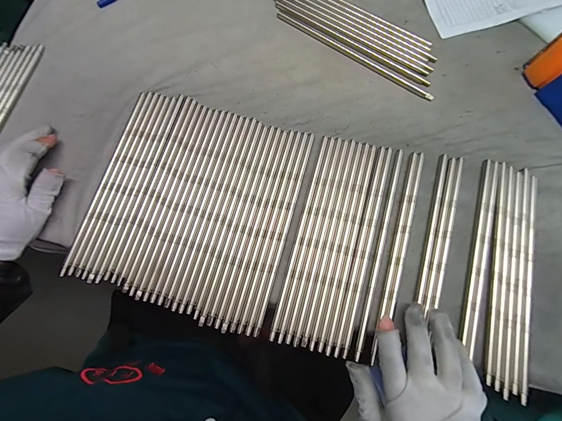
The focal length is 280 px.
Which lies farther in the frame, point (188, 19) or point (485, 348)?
point (188, 19)

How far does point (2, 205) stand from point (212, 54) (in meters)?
0.284

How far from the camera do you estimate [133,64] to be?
0.358 meters

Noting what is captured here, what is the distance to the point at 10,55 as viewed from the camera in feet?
1.195

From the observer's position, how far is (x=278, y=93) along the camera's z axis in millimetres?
338

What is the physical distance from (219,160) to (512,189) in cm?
32.5

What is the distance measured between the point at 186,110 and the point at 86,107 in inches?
5.08

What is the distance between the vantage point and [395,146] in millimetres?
318

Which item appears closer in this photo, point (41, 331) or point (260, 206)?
point (260, 206)

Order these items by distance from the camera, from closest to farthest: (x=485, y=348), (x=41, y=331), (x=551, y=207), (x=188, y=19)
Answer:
1. (x=485, y=348)
2. (x=551, y=207)
3. (x=188, y=19)
4. (x=41, y=331)

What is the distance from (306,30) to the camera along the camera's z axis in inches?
14.15

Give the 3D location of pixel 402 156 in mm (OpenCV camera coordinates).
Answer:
(138, -61, 314)

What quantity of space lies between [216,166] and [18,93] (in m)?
0.289

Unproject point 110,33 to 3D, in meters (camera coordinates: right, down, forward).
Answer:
(-0.230, -0.239, 0.373)

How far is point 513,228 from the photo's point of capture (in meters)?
0.290

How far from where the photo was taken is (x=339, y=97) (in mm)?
338

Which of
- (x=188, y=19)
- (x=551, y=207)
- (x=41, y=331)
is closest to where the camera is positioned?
(x=551, y=207)

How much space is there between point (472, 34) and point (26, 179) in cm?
55.4

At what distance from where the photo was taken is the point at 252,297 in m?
0.280

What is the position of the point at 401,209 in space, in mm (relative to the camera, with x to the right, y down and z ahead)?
(130, -1, 297)

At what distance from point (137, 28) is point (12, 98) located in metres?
0.184

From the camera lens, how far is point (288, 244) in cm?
29.6

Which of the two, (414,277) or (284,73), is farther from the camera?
(284,73)
